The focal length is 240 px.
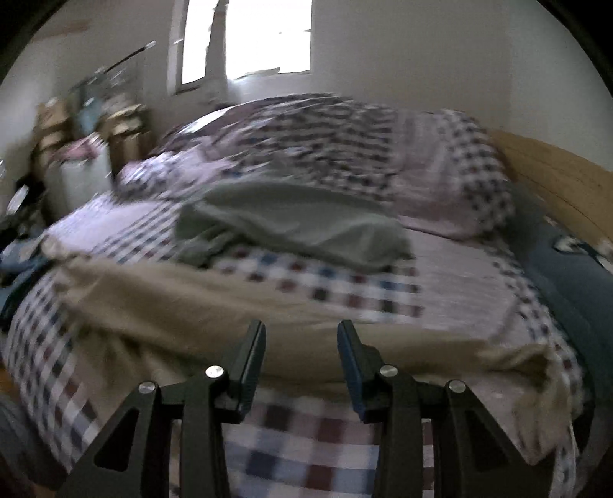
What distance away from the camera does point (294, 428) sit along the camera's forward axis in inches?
6.92

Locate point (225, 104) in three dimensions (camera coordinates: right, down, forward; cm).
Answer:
(-42.8, -90.5, 103.6)

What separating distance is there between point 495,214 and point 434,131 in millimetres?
347

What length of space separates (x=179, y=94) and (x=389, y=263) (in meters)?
1.687

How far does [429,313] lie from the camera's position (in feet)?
1.016

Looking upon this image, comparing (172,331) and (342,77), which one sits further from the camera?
(342,77)

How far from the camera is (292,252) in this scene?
0.415 meters

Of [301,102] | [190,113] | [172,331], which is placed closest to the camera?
[172,331]

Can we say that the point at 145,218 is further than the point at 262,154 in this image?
No

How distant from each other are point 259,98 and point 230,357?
4.709ft

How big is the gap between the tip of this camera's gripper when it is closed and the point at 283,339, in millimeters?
73

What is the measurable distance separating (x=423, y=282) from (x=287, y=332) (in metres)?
0.280

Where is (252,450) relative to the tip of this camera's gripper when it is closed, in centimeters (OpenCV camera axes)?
(-4.4, 12.2, 2.6)

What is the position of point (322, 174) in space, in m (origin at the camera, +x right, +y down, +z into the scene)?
(0.059, -0.276, 0.673)

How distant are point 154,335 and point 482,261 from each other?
637 millimetres

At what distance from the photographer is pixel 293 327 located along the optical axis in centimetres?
20.1

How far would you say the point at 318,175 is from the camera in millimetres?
672

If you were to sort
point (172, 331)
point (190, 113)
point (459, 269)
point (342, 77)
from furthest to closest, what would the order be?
point (190, 113) > point (342, 77) > point (459, 269) > point (172, 331)

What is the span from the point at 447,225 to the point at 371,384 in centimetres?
61.9

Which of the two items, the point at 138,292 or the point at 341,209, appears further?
the point at 341,209

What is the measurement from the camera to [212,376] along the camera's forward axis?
7.2cm

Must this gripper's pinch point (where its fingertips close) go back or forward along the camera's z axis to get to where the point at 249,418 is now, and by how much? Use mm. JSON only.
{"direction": "forward", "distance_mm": 50}

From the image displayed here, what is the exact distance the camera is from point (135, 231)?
0.489 meters

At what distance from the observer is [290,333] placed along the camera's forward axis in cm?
19.8

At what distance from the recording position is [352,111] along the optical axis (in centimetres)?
76.0

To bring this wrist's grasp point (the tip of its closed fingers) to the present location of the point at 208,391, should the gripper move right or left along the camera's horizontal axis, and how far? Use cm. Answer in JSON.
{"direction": "left", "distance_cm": 3.2}

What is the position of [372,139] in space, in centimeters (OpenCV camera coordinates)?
(25.3, -46.2, 74.2)
